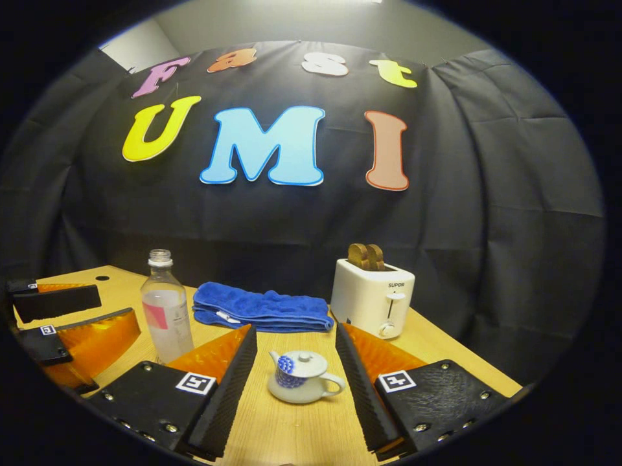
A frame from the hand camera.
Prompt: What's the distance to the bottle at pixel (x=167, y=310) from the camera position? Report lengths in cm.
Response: 17.7 centimetres

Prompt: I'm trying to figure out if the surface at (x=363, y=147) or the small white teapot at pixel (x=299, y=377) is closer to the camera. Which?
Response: the small white teapot at pixel (x=299, y=377)

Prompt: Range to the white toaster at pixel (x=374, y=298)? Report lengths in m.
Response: 0.348 metres

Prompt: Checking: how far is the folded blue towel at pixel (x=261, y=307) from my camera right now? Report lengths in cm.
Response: 43.7 centimetres

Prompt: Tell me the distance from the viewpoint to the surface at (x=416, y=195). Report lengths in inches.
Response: 24.0 inches

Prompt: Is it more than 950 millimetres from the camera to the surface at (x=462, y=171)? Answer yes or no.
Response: no

